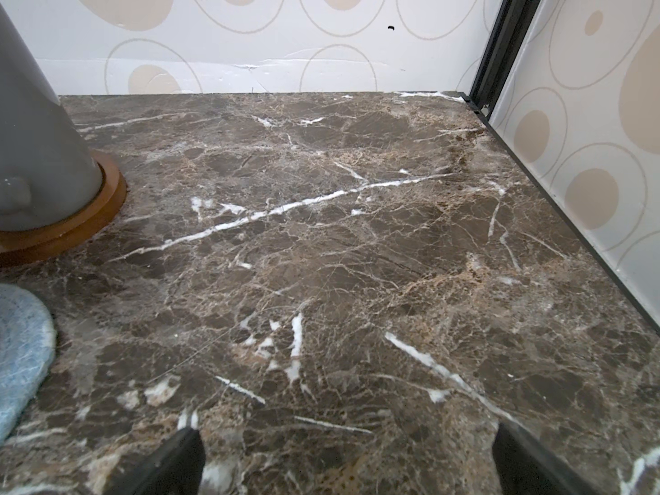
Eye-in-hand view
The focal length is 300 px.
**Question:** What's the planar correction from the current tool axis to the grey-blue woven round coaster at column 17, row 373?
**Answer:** 16.2 cm to the left, 2.2 cm down

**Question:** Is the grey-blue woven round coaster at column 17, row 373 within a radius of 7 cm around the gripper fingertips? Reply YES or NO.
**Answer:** NO

